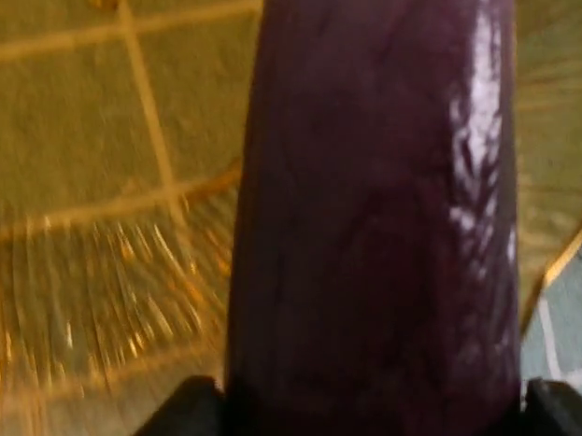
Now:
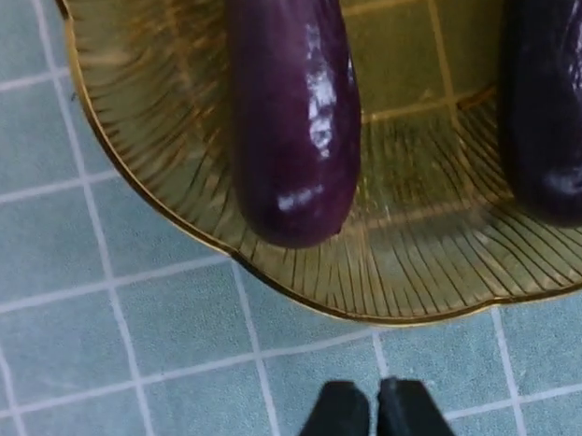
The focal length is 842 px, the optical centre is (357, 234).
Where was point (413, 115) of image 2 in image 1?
[109, 215]
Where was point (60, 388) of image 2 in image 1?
out of view
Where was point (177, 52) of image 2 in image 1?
out of view
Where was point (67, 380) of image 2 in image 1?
out of view
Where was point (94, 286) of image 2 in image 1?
out of view
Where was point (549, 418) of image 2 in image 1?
out of view
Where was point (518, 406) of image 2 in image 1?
out of view
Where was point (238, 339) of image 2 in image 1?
out of view
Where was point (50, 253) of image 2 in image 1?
out of view
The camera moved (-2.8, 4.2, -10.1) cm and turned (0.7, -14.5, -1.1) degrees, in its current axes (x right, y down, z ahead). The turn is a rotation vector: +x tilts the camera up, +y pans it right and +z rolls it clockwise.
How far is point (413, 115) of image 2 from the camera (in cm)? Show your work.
In image 1: (109, 215)
Lens distortion: small
With the camera's turn undone = (109, 215) rotated by (-0.7, 14.5, 1.1) degrees = (329, 223)
Disparity in y = 223 − 115 = 108 px
Pixels from centre = 223 − 234 = -11 px
Depth = (focal length × move down − pixels from centre × move ahead) ÷ disparity = (842 × 4.2 − (-11) × (-10.1)) ÷ 108 = (3536.4 − 111.1) ÷ 108 = 3425.3 ÷ 108 = 31.7 cm
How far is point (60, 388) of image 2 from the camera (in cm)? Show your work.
In image 1: out of view, so can't triangulate
Estimated depth ≈ 32.5 cm
